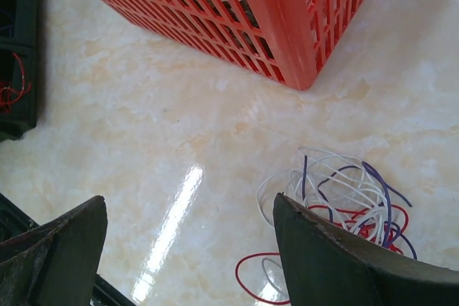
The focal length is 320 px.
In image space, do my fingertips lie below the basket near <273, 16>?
Yes.
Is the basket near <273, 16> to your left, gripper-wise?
no
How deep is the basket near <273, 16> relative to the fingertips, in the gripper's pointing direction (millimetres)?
About 94 millimetres.
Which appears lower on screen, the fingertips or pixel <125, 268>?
Pixel <125, 268>.
